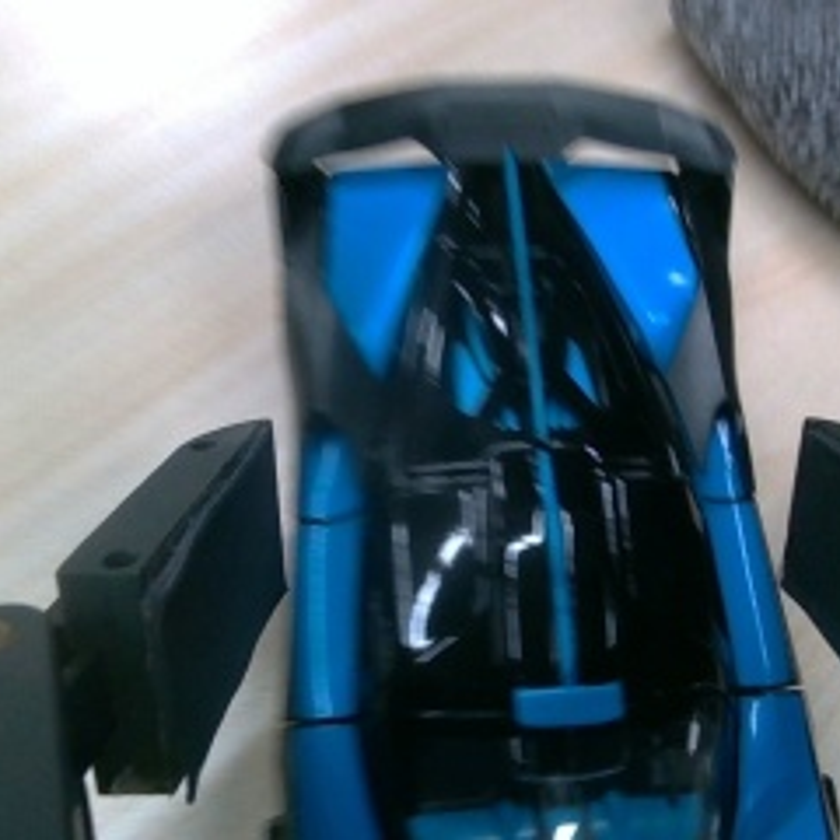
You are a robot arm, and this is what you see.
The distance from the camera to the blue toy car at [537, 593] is 91 millimetres.
